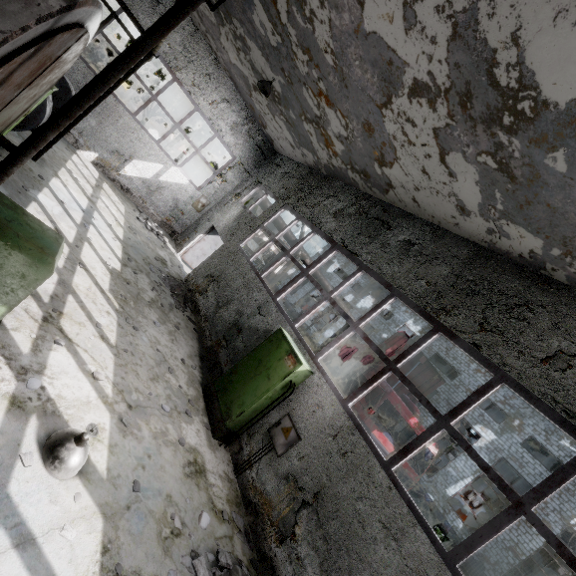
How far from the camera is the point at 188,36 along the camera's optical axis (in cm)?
1263

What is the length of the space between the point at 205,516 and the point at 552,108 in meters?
7.18

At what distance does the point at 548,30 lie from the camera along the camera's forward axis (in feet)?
10.4

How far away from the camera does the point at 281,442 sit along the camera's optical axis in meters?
6.30

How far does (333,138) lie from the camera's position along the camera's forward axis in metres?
9.16

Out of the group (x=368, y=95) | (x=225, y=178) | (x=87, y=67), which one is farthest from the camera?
(x=225, y=178)

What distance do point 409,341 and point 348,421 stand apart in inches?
375

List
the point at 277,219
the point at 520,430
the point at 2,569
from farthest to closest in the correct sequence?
1. the point at 520,430
2. the point at 277,219
3. the point at 2,569

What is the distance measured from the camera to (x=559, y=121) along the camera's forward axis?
3674mm

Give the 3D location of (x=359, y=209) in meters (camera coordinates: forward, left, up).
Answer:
(9.64, -2.13, 2.35)

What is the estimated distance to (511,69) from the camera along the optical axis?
3.71m

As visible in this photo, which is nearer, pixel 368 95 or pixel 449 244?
pixel 368 95

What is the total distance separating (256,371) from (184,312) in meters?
4.34

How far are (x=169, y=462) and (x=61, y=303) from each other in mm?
3366

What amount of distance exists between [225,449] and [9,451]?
4.24m

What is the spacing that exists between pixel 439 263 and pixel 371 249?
72.3 inches

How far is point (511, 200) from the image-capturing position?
513cm

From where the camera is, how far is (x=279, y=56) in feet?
27.5

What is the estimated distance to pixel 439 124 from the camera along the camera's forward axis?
5.26 m

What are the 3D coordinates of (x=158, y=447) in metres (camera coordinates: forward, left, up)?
(5.17, 2.12, -2.62)

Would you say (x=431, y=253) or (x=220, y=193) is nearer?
(x=431, y=253)

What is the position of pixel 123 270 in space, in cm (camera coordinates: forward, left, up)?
(870, 455, 48)

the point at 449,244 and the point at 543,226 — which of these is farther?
the point at 449,244
